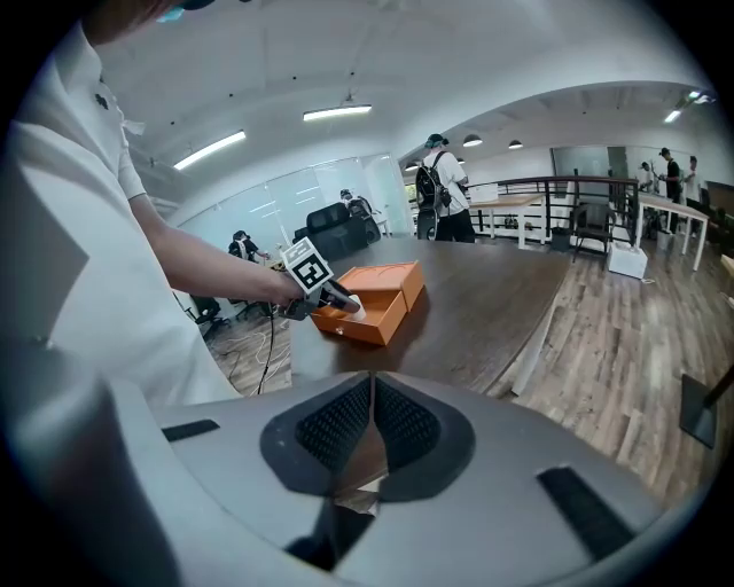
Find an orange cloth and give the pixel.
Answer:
This photo doesn't show any orange cloth.
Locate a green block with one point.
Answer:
I can't tell, because I don't see any green block.
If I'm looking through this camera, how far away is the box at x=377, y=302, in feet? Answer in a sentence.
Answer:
Along the camera's viewing axis, the box at x=377, y=302 is 1.5 feet out.
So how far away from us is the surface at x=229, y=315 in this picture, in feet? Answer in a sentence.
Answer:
In camera coordinates, the surface at x=229, y=315 has a depth of 10.9 feet.
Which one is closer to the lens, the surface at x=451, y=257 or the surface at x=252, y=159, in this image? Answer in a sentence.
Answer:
In the depth comparison of the surface at x=451, y=257 and the surface at x=252, y=159, the closer one is the surface at x=451, y=257.
